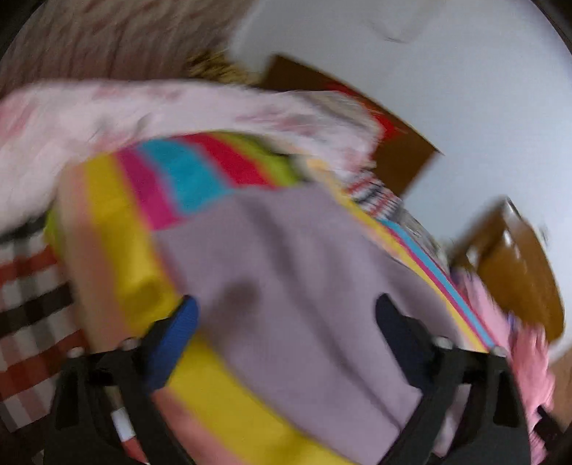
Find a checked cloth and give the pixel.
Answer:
(29,298)

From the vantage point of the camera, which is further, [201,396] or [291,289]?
[291,289]

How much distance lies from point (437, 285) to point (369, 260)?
24.9 centimetres

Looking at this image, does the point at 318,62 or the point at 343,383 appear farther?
the point at 318,62

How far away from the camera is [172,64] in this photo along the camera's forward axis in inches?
46.80

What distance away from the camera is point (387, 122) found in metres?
1.23

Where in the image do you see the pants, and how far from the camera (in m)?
(296, 273), 0.201 m

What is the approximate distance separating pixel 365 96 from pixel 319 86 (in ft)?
1.13

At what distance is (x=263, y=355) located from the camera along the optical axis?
0.481 ft

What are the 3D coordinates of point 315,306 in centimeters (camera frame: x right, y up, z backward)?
(2.5, -6.3, -18.6)

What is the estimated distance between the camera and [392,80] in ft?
3.84

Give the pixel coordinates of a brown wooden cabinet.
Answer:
(522,273)

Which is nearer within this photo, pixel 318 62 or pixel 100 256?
pixel 100 256

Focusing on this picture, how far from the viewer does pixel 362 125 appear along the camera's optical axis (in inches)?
41.62

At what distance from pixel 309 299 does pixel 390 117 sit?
1524 mm

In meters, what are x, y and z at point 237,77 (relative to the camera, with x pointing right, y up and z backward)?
(-0.365, 1.178, -1.396)

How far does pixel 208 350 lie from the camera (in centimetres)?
13.9

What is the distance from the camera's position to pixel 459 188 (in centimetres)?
120.1

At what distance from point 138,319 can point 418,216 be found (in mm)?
1686

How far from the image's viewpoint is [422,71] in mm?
1031

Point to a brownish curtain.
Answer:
(117,35)

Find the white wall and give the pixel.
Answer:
(453, 98)

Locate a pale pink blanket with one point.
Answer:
(106, 116)
